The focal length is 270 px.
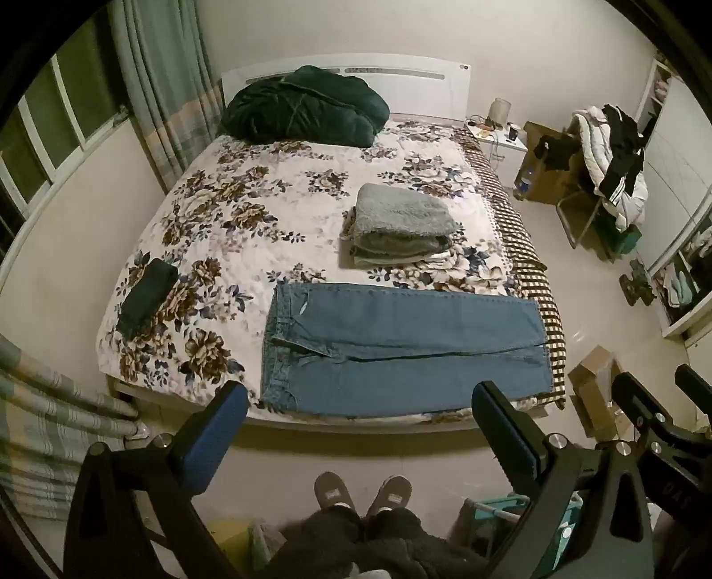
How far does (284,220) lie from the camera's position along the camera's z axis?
954mm

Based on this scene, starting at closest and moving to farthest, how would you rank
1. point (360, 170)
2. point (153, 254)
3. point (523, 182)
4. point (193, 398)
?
point (193, 398) < point (153, 254) < point (360, 170) < point (523, 182)

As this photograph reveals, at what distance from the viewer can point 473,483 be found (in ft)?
2.95

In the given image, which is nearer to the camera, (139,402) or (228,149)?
(139,402)

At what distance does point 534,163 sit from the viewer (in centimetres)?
154.2

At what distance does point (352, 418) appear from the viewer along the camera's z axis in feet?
2.19

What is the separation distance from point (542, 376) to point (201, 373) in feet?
3.35

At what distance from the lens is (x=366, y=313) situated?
76.7cm

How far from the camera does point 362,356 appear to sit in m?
0.71

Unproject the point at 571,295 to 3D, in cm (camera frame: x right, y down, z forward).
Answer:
(140.5, -6.0, 139.5)

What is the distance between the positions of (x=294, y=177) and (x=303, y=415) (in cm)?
96.4

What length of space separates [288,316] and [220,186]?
800 millimetres

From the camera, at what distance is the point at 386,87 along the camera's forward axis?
4.637 ft

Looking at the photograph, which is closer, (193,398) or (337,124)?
(193,398)

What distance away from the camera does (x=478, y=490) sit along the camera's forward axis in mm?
881

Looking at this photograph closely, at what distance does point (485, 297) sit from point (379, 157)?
867 mm

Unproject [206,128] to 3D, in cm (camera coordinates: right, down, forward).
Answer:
(-107.0, -124.6, 141.6)
